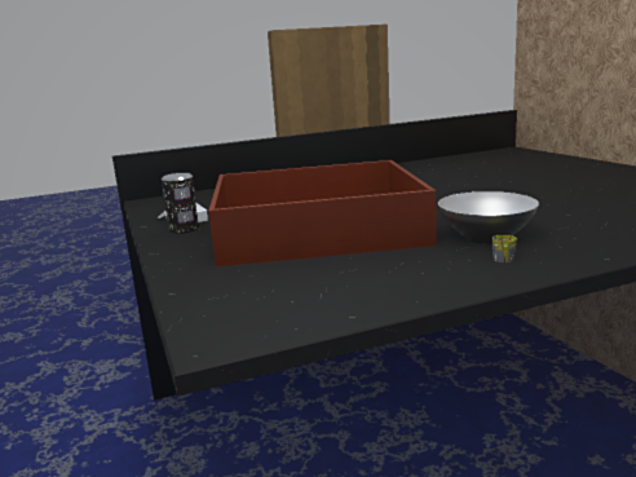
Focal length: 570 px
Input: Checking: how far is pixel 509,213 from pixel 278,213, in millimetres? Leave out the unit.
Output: 448
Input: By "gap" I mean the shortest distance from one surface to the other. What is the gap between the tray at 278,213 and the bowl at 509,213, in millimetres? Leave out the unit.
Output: 13
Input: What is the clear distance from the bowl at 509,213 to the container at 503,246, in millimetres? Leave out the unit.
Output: 22
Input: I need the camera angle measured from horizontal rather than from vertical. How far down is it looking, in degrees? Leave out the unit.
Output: 17
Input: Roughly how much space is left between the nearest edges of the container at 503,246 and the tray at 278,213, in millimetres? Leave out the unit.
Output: 112
